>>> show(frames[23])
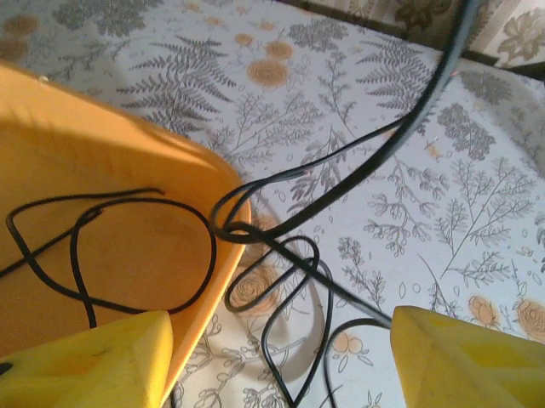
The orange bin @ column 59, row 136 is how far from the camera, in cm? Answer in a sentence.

The orange bin @ column 59, row 136 sits about 23.0 cm away.

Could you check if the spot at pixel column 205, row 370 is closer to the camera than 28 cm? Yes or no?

yes

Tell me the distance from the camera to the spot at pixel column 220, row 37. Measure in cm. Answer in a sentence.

It's about 34.7 cm away.

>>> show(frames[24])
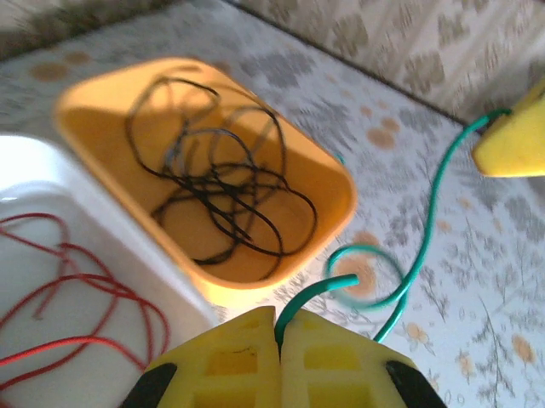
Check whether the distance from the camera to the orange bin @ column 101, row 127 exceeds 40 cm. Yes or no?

no

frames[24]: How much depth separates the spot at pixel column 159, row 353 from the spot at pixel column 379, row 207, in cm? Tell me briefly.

By about 13.7 cm.

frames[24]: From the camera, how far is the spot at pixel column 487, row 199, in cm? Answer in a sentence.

Its depth is about 41.2 cm.

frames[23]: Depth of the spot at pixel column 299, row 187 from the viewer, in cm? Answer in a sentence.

The spot at pixel column 299, row 187 sits about 26.1 cm away.

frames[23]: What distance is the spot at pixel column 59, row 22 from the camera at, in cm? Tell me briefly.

About 32.3 cm from the camera.

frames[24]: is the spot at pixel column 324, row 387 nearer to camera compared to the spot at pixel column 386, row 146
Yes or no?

yes

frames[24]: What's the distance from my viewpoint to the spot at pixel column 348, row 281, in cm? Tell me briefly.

Around 9.2 cm.

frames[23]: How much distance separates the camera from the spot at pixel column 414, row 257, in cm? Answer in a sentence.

It's roughly 24.3 cm from the lens.

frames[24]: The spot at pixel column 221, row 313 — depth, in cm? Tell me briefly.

About 25.5 cm from the camera.

